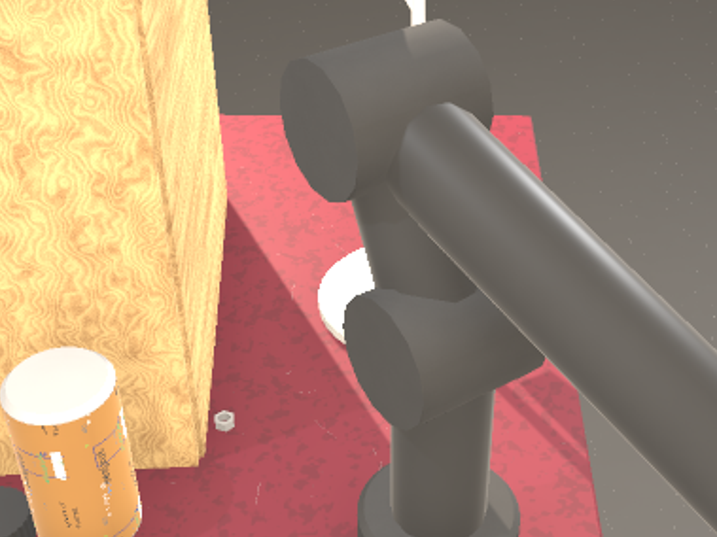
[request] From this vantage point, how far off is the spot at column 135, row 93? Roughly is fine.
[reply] Approximately 561 millimetres
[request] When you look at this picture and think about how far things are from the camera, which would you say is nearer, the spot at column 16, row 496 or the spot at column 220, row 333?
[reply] The spot at column 16, row 496
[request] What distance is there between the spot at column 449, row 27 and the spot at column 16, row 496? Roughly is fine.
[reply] Approximately 396 millimetres
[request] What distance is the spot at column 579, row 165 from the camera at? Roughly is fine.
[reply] Approximately 2591 millimetres
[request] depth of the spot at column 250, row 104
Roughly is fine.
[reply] Approximately 2892 millimetres
